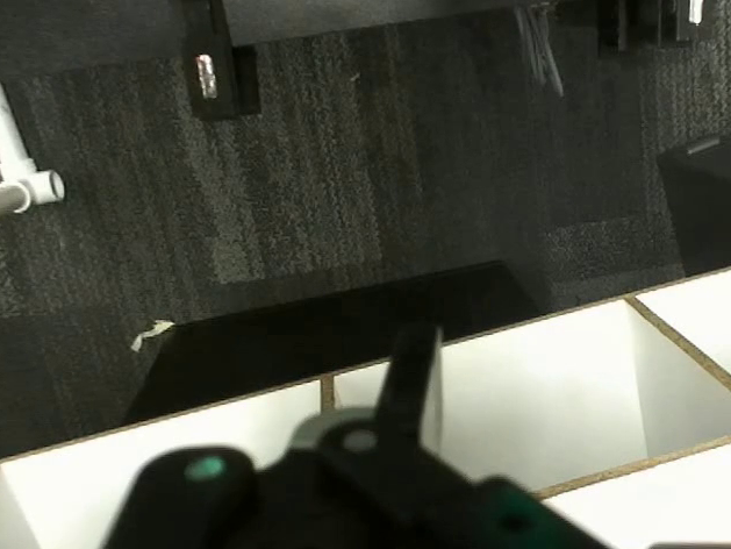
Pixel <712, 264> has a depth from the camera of 1.28 meters.
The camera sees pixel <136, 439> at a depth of 0.85 meters.
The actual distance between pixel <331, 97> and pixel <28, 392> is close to 0.67 meters.
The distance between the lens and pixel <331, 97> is 1.33 meters.
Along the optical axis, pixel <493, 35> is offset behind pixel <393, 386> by 1.18 meters.
